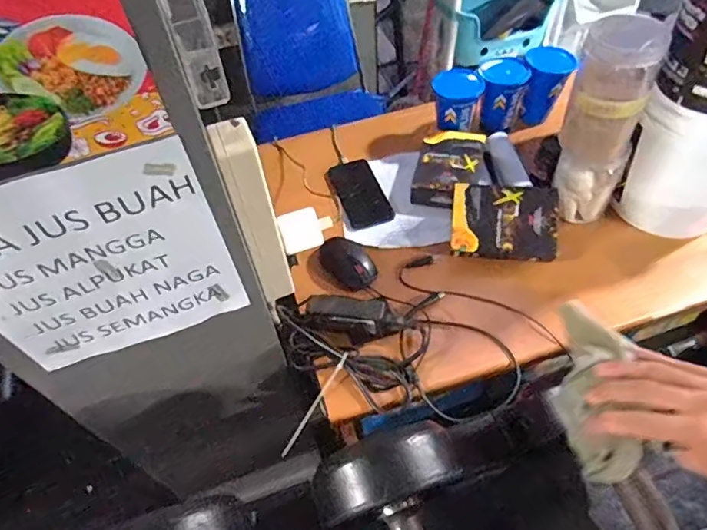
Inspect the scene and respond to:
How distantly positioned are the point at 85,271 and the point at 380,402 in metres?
0.380

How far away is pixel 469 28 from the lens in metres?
1.710

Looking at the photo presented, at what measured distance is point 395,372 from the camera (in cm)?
65.5

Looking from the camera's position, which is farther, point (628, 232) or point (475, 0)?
point (475, 0)

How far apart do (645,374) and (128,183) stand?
1.423 feet

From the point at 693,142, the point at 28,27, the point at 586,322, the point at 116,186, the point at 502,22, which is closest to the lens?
the point at 28,27

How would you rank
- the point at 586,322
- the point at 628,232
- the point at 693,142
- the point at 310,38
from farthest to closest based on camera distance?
1. the point at 310,38
2. the point at 628,232
3. the point at 693,142
4. the point at 586,322

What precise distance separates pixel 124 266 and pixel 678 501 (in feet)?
1.883

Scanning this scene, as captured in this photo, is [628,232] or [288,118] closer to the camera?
[628,232]

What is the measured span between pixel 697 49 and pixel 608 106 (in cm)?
10.7

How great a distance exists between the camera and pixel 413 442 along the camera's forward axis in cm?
43.6

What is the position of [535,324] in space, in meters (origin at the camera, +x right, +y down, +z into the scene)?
(0.248, 0.081, 0.692)

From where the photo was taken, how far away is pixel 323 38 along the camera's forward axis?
5.315 feet

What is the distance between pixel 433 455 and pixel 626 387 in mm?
167

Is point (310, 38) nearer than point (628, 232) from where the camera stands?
No

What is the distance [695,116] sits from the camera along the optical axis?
628mm

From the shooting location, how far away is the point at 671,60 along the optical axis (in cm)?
62.7

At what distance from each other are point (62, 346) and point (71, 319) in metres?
0.044

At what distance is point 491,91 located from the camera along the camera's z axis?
89.5 centimetres

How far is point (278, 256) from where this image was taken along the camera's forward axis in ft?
1.974

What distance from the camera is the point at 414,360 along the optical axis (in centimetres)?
67.8

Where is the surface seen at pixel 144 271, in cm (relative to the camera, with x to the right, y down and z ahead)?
(-18.7, 0.6, 44.9)

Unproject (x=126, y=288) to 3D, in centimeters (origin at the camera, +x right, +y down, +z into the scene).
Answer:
(-20.6, 2.1, 45.5)
